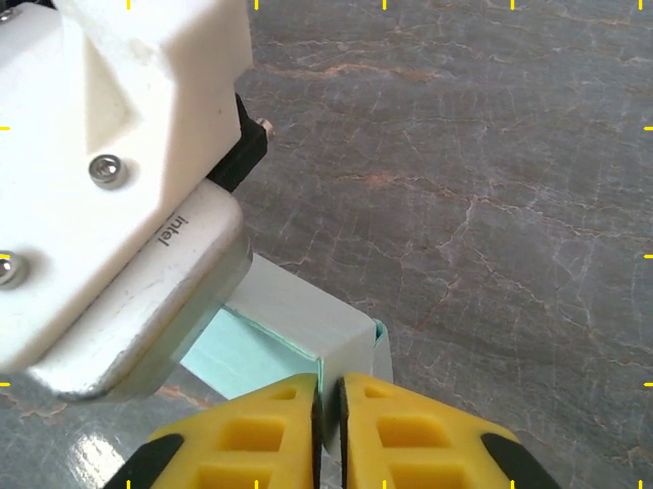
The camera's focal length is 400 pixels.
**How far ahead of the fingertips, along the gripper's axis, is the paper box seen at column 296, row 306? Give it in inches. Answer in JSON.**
{"answer_in": 0.8}

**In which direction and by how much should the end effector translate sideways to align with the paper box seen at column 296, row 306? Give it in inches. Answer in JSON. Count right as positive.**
{"right_in": -0.4}

